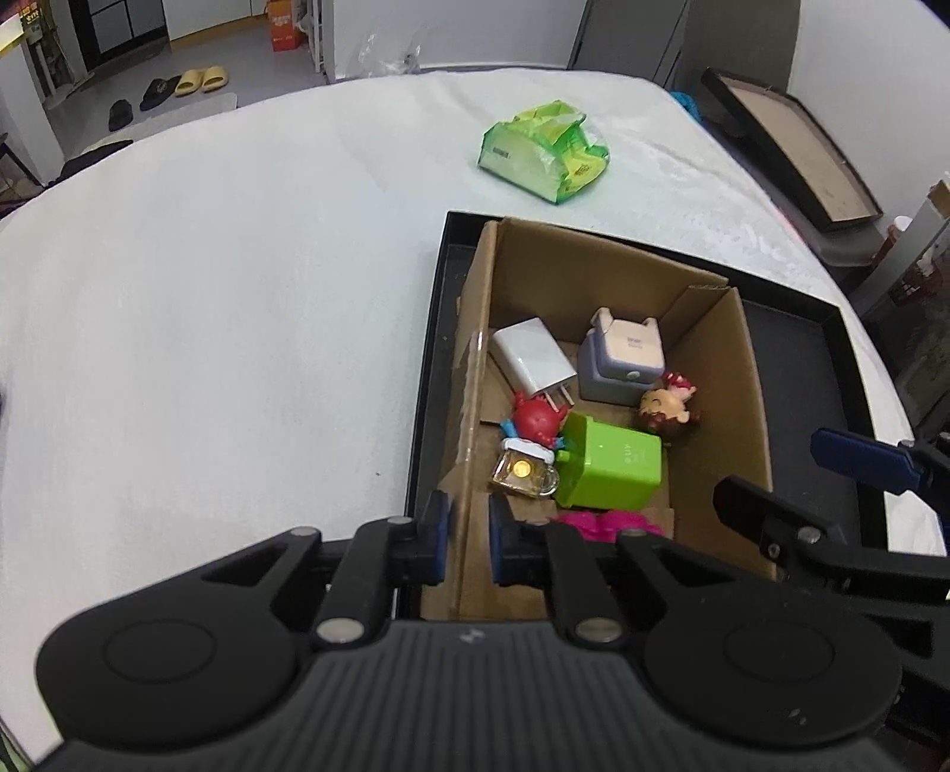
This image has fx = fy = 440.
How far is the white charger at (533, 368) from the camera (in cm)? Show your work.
Physical span: about 3.9 cm
Edges: (510, 385), (562, 350)
Span in pixels = sqrt((562 - 510)^2 + (385 - 350)^2) = 63 px
Depth = focal length * physical span / span in pixels = 440 * 3.9 / 63 = 27.2 cm
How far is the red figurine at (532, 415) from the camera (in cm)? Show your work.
Physical span: about 2.9 cm
Edges: (513, 409), (561, 426)
Span in pixels = sqrt((561 - 513)^2 + (426 - 409)^2) = 51 px
Depth = focal length * physical span / span in pixels = 440 * 2.9 / 51 = 25.0 cm
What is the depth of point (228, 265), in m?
0.31
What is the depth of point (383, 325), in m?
0.30
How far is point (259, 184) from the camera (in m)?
0.35
